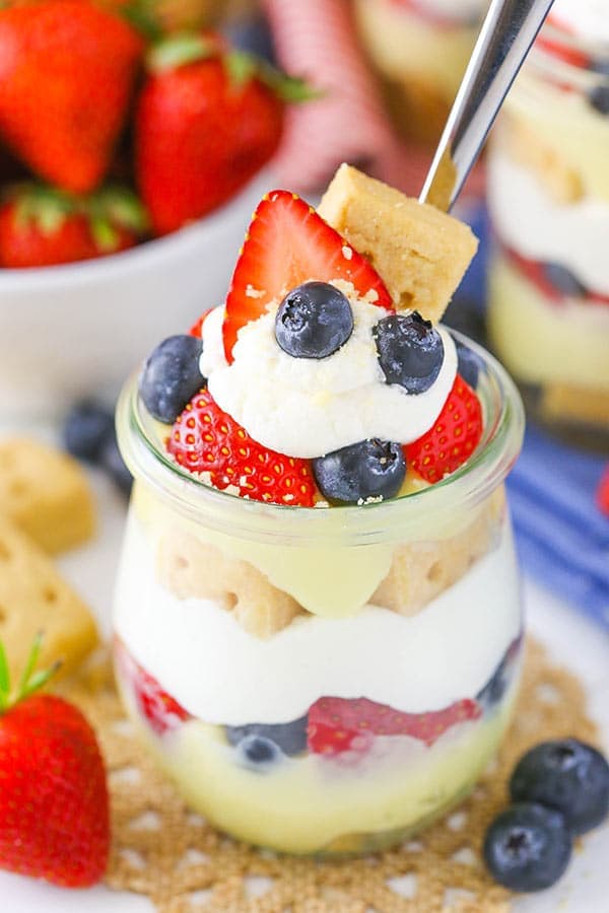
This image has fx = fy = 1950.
**Width of the blueberry at pixel (x=528, y=847) please.**
1.6 cm

**The trifle dessert in jar at pixel (x=323, y=536) vs the sliced strawberry at pixel (x=377, y=720): which is larger in real life?
A) the trifle dessert in jar
B) the sliced strawberry**
A

**Would the trifle dessert in jar at pixel (x=323, y=536) go between two walls 3 cm apart?
A) Yes
B) No**
B

**How much is the width of the strawberry at pixel (x=204, y=126)?
A) 3.5 cm
B) 0.7 cm
C) 7.8 cm
D) 1.6 cm**
A

**Give the depth of the trifle dessert in jar at pixel (x=323, y=536) relative to the camera.
A) 7.3 cm
B) 15.2 cm
C) 31.6 cm
D) 65.7 cm**
C

**Along the viewing direction, how far away is the strawberry at pixel (x=204, y=126)?
A) 29.7 cm
B) 77.0 cm
C) 47.8 cm
D) 18.4 cm**
C

